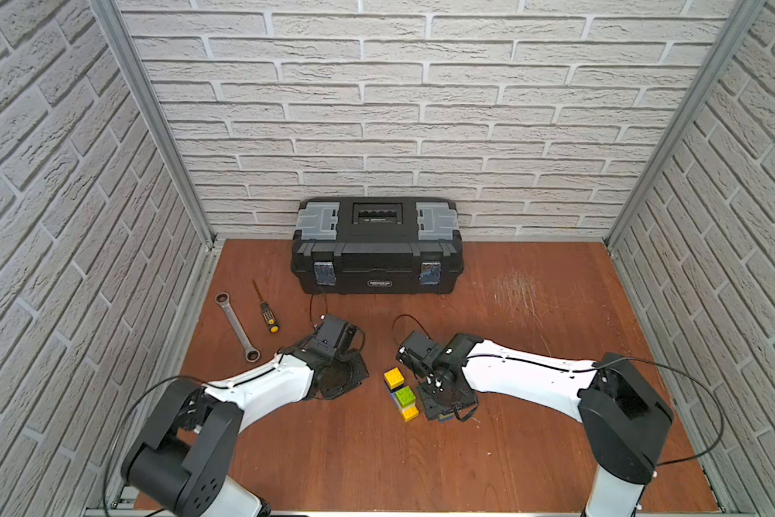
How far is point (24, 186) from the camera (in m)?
0.629
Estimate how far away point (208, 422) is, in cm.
45.5
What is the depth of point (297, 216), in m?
1.032
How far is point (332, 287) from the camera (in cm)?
103.2
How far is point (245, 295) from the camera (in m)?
1.099
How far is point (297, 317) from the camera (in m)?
1.061
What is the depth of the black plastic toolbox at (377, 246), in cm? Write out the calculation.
Physical size ≈ 24.3 cm
Edge pixels: (377, 197), (377, 294)
Apparent size = 294 − 197 = 97 px
Focal length ≈ 420 px
Depth = focal length × physical size ÷ apparent size = 420 × 24.3 ÷ 97 = 105.2 cm
